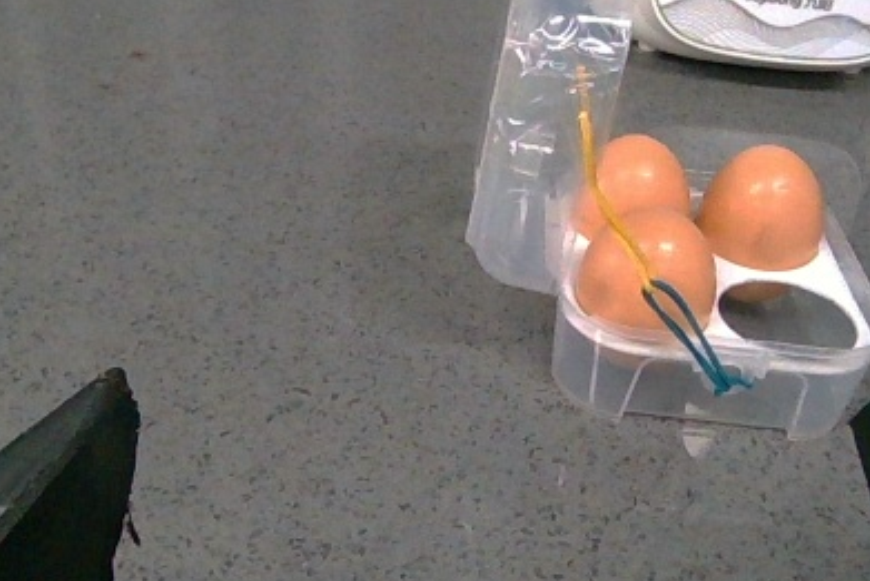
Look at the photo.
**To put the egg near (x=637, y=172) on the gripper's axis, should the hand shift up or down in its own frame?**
down

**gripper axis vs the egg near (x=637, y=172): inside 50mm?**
no

